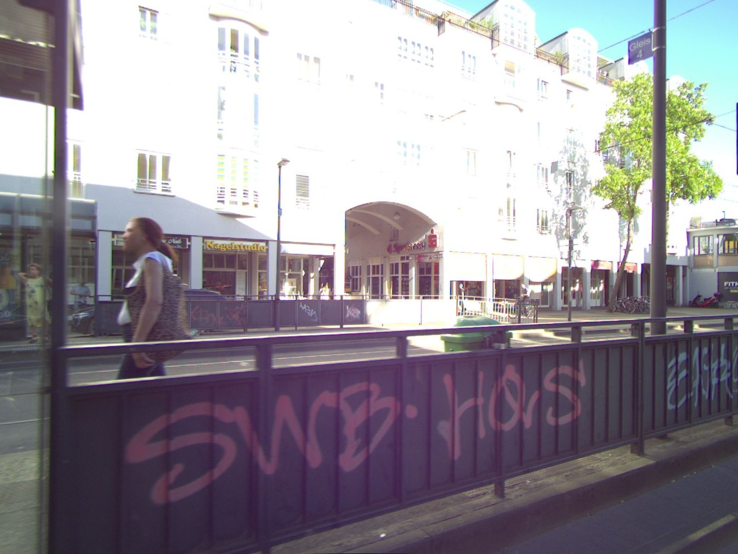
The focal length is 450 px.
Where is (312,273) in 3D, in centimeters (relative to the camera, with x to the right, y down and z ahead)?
(-305, -20, 2458)

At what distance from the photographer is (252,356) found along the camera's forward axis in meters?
9.11

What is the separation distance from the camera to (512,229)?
2845cm

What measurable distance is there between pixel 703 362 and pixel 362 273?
2945cm

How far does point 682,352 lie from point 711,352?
450 millimetres

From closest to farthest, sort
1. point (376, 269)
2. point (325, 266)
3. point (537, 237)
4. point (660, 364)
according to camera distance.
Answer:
point (660, 364) → point (537, 237) → point (376, 269) → point (325, 266)

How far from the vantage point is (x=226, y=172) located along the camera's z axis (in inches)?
753

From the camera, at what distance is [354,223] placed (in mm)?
33953

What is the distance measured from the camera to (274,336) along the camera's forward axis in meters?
10.5

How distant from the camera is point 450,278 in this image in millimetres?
30014

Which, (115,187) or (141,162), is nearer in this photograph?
(115,187)

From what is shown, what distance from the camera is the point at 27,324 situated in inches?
360

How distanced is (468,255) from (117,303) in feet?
83.1

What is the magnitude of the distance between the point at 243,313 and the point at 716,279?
41907 mm

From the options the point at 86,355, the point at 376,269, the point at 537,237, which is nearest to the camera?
the point at 86,355

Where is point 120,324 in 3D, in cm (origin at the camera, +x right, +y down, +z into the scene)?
(-143, 27, 260)

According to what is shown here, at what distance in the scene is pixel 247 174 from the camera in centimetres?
1962

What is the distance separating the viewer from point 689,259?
4023 centimetres

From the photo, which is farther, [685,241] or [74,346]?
[685,241]

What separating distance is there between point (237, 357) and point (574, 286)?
34.0m

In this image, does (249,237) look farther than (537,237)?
No

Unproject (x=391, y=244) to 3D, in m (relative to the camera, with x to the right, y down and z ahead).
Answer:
(1.45, -2.02, 29.91)

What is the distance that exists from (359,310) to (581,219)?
2476 centimetres
